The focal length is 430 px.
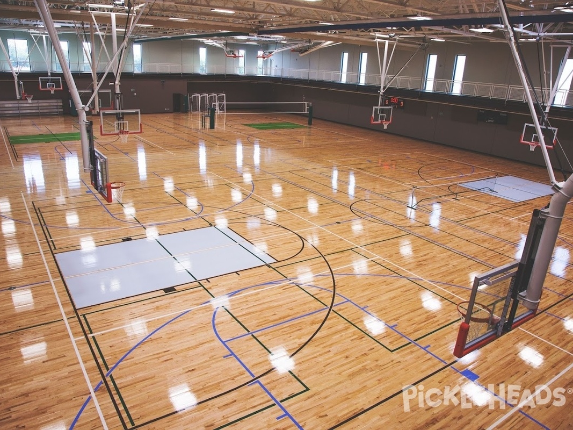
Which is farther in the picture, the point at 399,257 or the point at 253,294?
the point at 399,257

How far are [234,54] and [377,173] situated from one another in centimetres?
2759

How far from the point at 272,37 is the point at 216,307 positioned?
32989mm

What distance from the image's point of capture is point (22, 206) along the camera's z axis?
14.7m

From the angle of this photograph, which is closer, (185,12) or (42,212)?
(42,212)

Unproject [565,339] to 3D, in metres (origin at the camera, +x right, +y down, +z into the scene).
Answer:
(5.76, 2.57, 9.16)

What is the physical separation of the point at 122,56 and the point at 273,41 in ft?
81.8

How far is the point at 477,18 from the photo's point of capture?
1534cm

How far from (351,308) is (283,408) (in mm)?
3461

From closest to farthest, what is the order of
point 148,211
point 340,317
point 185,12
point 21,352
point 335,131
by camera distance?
point 21,352, point 340,317, point 148,211, point 185,12, point 335,131

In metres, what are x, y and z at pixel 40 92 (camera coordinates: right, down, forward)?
(-19.73, -9.84, 34.24)

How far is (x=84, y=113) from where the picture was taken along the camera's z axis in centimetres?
1335

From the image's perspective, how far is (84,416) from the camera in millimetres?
6404

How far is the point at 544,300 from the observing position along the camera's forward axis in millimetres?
10679

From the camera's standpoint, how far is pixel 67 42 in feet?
122

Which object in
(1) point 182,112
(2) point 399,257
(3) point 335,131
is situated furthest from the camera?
(1) point 182,112

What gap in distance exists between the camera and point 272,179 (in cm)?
1954

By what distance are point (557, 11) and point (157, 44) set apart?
36.8 metres

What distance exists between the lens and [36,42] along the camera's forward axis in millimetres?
32148

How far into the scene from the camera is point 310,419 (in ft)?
21.9

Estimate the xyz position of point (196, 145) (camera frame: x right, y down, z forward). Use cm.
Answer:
(-538, -417, 2592)

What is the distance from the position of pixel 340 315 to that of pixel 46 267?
7.40 meters

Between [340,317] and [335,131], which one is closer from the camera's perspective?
[340,317]
